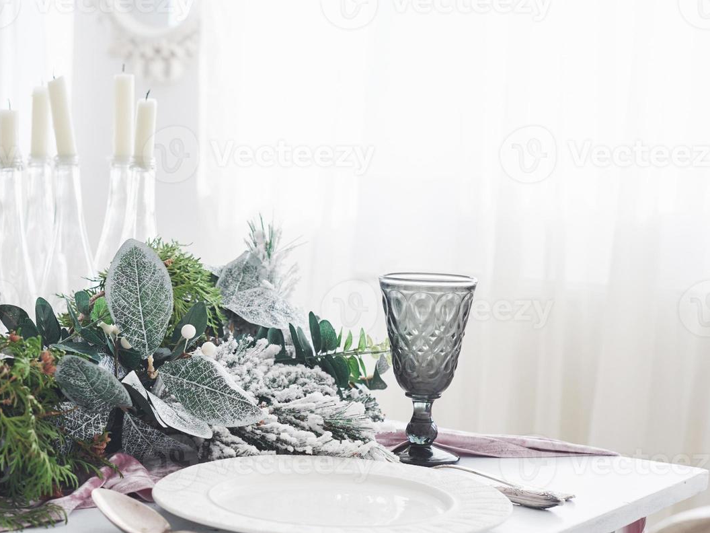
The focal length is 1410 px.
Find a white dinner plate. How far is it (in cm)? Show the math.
Position in the image: (333, 500)
Edges: (152, 490), (511, 509)
Size in pixels = sqrt((511 - 152)**2 + (509 - 490)**2) = 360 px
True size ~ 30.2 cm
Depth = focal length * true size / size in pixels = 1410 * 30.2 / 360 = 118.3 cm
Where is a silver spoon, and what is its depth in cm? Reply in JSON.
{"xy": [163, 531], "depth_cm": 110.3}
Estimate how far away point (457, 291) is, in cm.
135.7
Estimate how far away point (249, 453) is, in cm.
128.7
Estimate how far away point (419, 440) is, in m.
1.387
